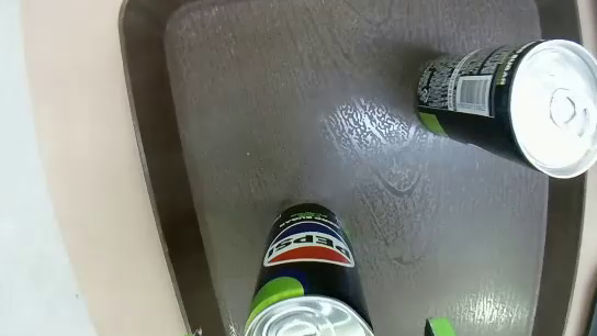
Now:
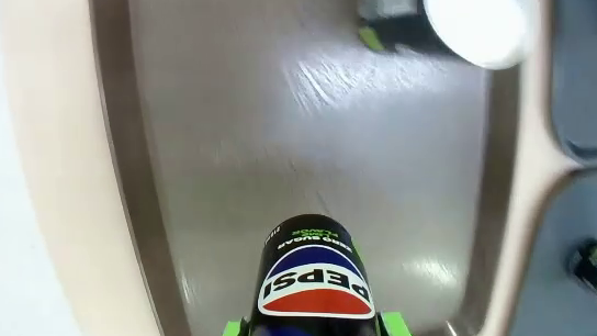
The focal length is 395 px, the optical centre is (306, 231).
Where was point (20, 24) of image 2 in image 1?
[53, 109]
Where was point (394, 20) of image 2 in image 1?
[464, 115]
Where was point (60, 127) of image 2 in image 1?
[107, 219]
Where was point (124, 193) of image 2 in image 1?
[179, 292]
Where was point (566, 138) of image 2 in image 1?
out of view
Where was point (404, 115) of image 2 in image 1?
[467, 197]
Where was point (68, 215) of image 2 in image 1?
[120, 305]
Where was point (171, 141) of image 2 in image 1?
[226, 235]
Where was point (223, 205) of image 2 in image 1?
hidden
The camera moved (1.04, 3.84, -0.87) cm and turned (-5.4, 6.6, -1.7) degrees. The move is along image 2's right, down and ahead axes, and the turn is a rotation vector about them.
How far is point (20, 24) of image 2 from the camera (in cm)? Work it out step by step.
Same point in image 1: (53, 109)
Lens distortion: too large to triangulate
Estimated depth ≈ 19.8 cm
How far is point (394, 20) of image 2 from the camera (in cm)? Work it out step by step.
Same point in image 1: (464, 115)
Lens distortion: too large to triangulate
Estimated depth ≈ 16.9 cm
